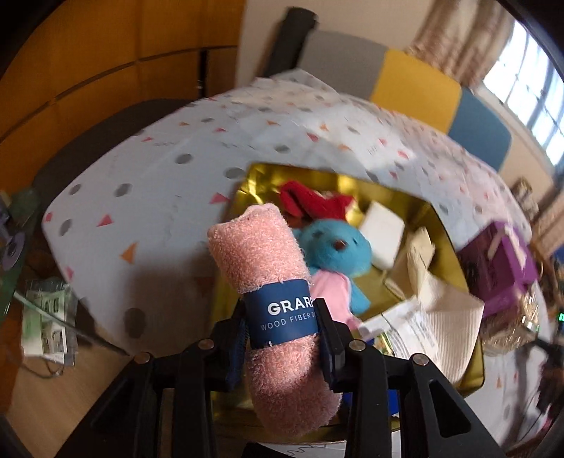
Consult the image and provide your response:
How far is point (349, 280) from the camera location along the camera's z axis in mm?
184

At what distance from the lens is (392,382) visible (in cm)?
6.2

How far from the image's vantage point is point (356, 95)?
74.8 centimetres

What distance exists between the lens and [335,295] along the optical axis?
175mm

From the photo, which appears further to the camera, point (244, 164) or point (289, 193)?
point (244, 164)

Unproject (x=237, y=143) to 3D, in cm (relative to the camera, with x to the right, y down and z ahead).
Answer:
(-7.9, -18.8, 36.1)

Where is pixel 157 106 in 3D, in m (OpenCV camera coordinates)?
(-0.388, -0.443, 0.497)

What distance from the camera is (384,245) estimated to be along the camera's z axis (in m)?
0.235

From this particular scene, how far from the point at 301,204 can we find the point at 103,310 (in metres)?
0.255

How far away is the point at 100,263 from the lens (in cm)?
19.2

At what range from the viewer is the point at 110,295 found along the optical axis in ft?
0.576

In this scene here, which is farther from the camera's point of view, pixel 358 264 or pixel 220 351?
pixel 358 264

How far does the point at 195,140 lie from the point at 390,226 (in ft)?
1.215

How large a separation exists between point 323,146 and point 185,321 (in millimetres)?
382

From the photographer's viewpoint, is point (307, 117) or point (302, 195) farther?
point (307, 117)

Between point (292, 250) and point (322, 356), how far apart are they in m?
0.056

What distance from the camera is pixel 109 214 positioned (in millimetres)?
233
